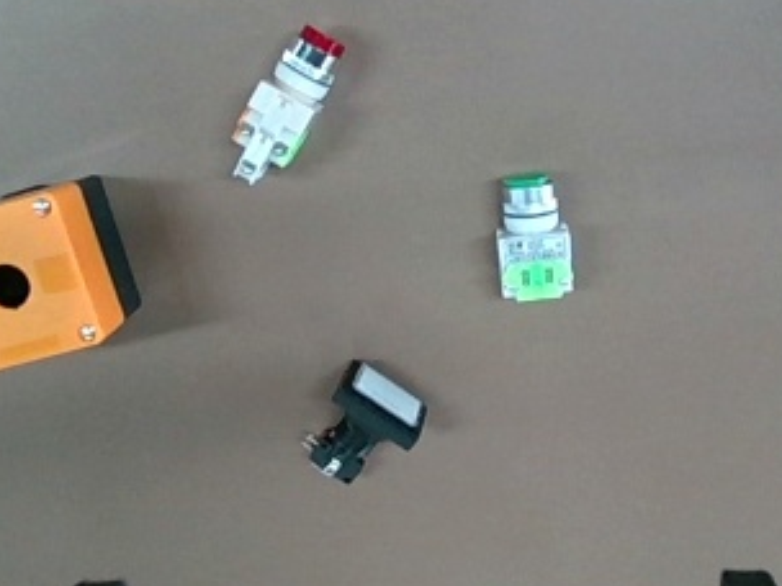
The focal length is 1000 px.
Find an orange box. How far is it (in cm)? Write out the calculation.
Position in the image: (32, 281)
Opposite edges: (4, 200), (53, 354)
Apparent span = sqrt((53 - 4)^2 + (354 - 200)^2) = 162 px
Actual span ≈ 7.7 cm
Distance from the camera = focal length * actual span / apparent span = 1000 * 7.7 / 162 = 47.5 cm
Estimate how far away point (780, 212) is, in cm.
54.4
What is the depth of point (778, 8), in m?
0.522
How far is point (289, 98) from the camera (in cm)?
49.0
